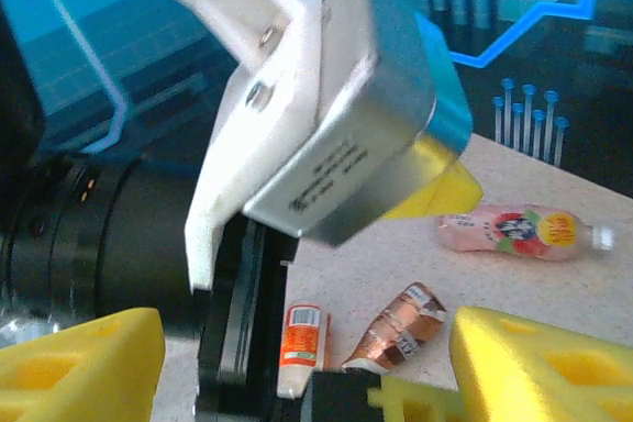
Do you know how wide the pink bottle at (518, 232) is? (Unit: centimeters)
6.7 cm
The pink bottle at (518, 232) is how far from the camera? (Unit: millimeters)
547 mm
